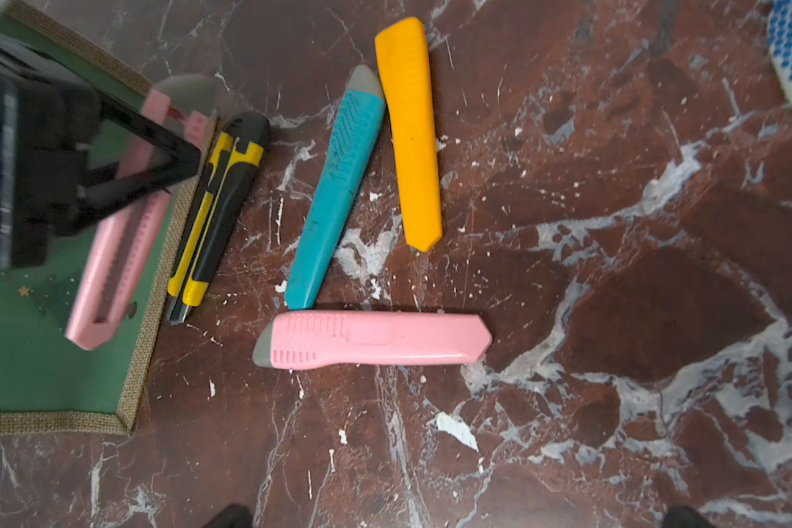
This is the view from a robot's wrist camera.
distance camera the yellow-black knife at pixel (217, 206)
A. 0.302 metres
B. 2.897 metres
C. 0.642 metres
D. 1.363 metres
A
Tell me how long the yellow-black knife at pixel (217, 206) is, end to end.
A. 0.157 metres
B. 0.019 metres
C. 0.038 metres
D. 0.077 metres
A
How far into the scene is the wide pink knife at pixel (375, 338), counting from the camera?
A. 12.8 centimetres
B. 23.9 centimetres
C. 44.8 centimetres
B
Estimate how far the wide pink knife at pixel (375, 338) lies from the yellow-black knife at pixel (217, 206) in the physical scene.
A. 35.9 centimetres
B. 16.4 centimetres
B
